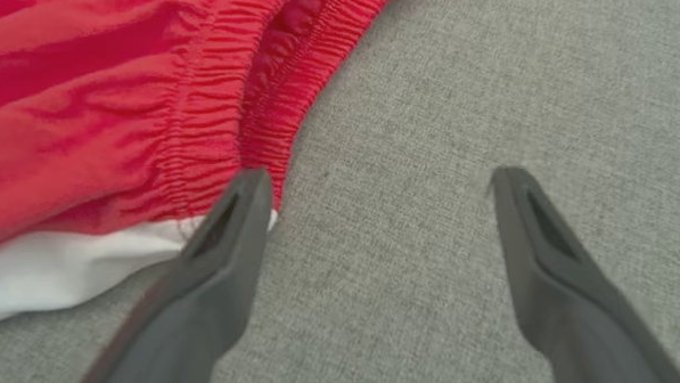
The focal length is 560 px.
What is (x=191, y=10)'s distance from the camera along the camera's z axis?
0.152 metres

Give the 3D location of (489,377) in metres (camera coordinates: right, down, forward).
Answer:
(0.037, 0.046, 0.143)

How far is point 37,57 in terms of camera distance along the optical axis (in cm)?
15.1

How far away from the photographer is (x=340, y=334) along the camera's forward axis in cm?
14.8

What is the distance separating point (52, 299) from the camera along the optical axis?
14.5 centimetres

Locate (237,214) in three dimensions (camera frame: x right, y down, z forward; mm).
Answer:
(-16, 4, 92)

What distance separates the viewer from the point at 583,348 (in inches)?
2.78

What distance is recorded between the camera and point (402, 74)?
0.184 metres

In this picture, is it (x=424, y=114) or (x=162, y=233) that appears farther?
(x=424, y=114)

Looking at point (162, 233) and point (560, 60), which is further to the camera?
point (560, 60)

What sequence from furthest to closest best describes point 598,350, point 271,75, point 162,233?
point 271,75
point 162,233
point 598,350

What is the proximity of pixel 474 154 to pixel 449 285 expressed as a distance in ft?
0.139

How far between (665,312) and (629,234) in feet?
0.075

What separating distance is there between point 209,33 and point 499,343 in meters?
0.111

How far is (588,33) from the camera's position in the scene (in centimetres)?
20.0

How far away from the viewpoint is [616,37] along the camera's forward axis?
200 mm

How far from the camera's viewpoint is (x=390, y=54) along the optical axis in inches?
7.43

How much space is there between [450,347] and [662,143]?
9.9 cm

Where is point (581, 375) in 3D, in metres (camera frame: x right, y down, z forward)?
(0.030, 0.022, 0.070)

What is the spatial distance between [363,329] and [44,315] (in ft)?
0.271

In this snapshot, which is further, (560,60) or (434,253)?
(560,60)

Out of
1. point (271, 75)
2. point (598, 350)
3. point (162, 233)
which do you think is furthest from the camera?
point (271, 75)
